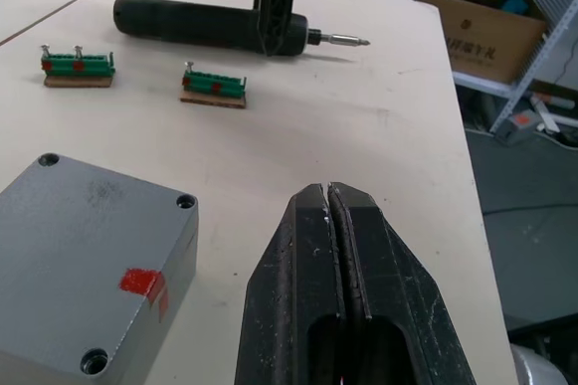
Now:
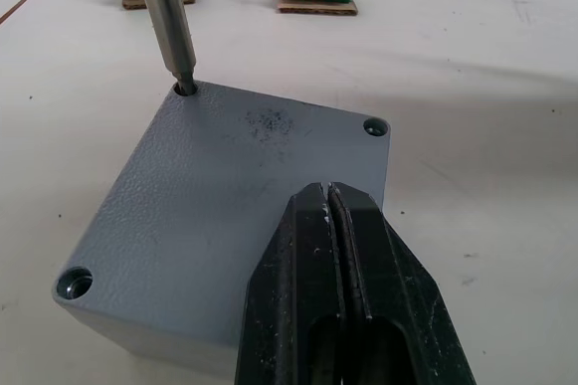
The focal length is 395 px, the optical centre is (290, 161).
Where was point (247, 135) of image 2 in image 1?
[83, 200]
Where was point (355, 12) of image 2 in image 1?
[244, 107]
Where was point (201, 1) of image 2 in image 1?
[115, 86]
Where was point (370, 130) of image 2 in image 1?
[181, 204]
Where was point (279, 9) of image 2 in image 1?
[180, 99]
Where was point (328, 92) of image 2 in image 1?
[201, 170]
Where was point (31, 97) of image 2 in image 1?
out of view
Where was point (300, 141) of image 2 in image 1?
[123, 208]
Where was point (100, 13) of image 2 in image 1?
[24, 88]
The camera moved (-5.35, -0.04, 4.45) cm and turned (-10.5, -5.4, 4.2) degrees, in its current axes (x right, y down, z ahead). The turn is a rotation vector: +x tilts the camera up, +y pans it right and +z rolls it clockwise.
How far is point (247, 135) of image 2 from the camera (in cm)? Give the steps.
In image 1: (83, 200)
Lens distortion: small
Without the rotation = (83, 200) rotated by (10.5, 5.4, -4.2) degrees = (130, 140)
Parallax in x = 130 - 247 = -117 px
Pixels from centre = 130 - 290 = -160 px
Depth = (focal length * move right - pixels from centre * move ahead) / parallax = (395 * (-5.35) - (-160) * 4.45) / (-117) = (-2113.25 - (-712)) / (-117) = -1401.25 / (-117) = 12.0 cm
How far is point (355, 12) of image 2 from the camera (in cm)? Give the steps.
In image 1: (244, 107)
Lens distortion: small
Without the rotation = (244, 107) rotated by (10.5, 5.4, -4.2) degrees = (274, 34)
Parallax in x = 274 - 355 = -81 px
Pixels from centre = 274 - 290 = -16 px
Depth = (focal length * move right - pixels from centre * move ahead) / parallax = (395 * (-5.35) - (-16) * 4.45) / (-81) = (-2113.25 - (-71.2)) / (-81) = -2042.05 / (-81) = 25.2 cm
